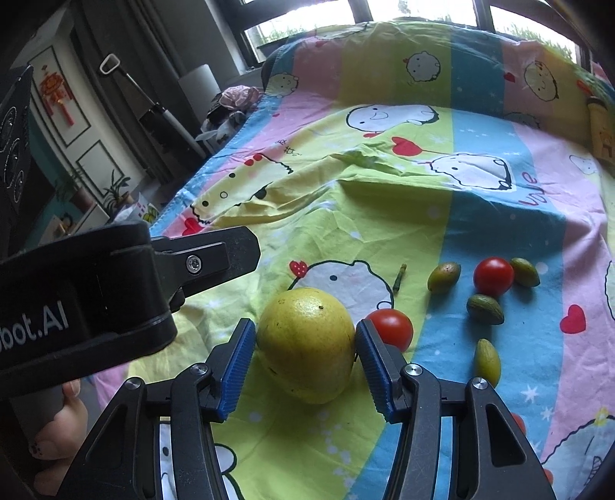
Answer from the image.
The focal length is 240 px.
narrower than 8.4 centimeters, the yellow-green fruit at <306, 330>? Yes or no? yes
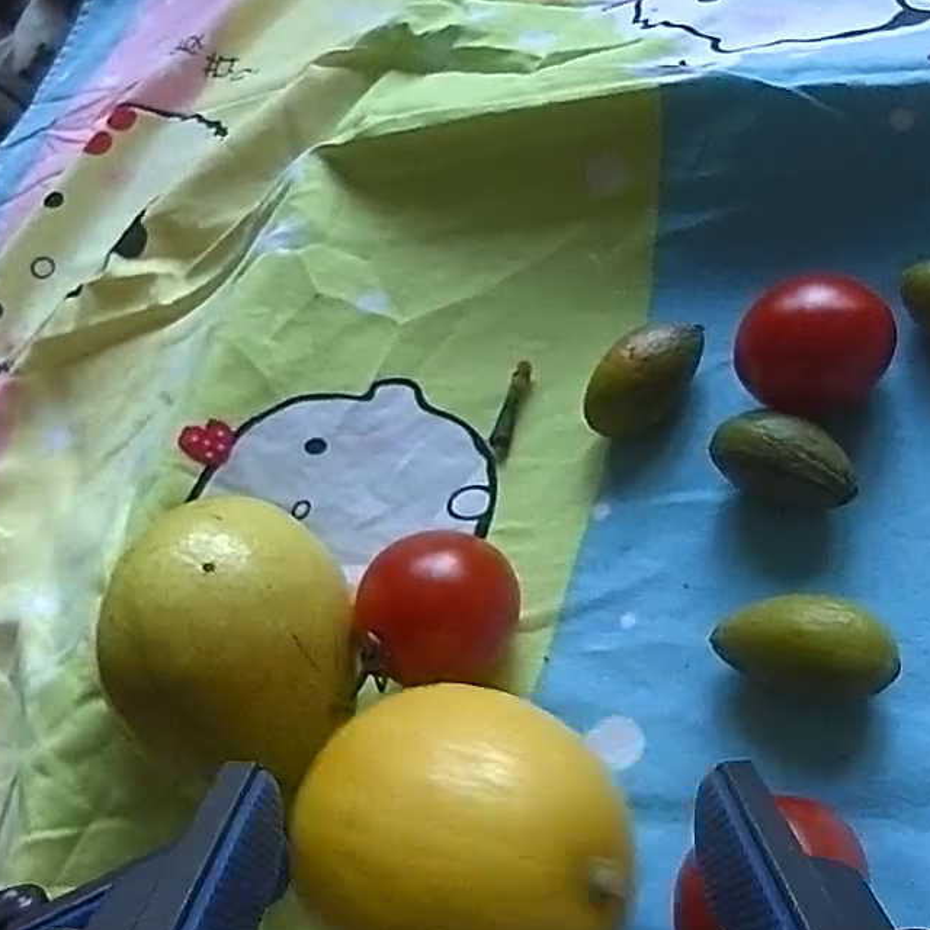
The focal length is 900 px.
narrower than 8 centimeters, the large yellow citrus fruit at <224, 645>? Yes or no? yes
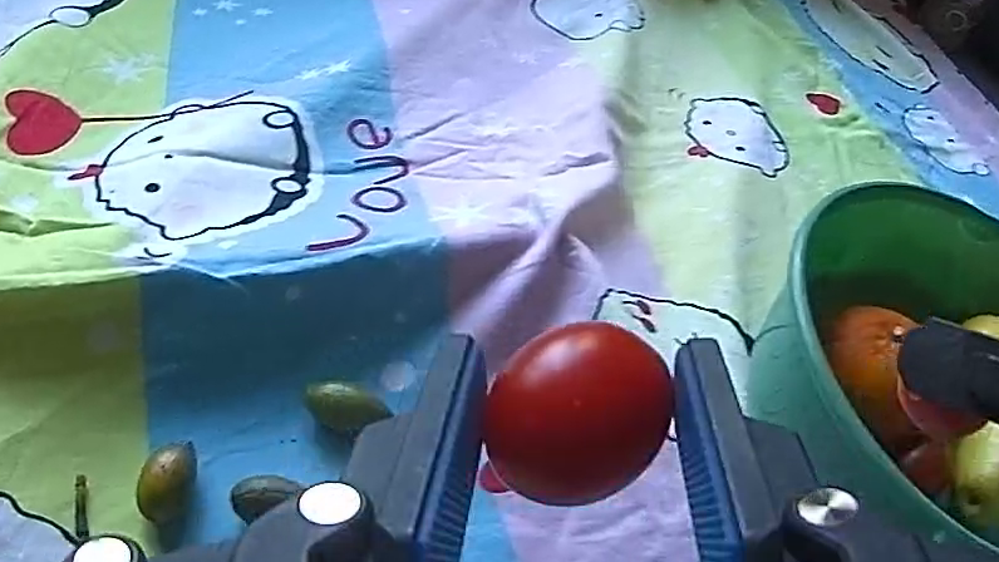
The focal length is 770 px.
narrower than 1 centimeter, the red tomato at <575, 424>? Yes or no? no
